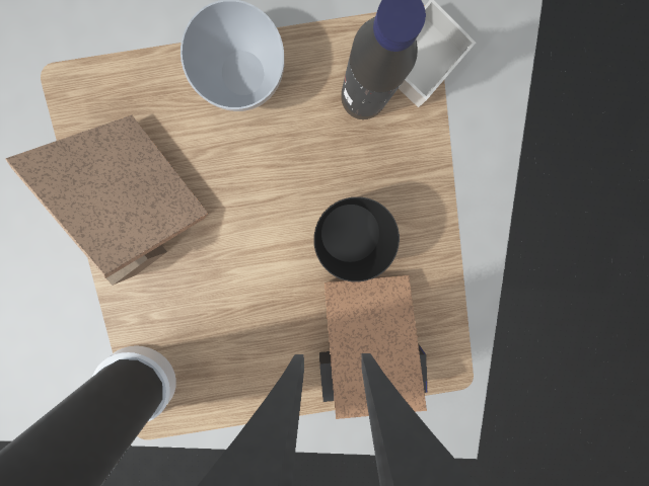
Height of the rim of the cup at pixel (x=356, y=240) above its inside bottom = 5.8 cm
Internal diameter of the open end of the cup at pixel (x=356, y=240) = 8.0 cm
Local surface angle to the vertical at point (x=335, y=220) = 90°
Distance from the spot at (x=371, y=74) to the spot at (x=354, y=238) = 17.6 cm
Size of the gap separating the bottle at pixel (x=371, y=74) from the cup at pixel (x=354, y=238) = 8.5 cm
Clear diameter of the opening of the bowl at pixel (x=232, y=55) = 9.2 cm
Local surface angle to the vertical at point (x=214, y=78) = 47°
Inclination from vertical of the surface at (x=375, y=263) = 7°
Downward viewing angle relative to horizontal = 82°
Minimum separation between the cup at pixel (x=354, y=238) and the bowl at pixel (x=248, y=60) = 11.8 cm
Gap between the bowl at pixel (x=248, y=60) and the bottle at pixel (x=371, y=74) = 5.8 cm
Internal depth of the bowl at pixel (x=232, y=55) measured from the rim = 4.4 cm
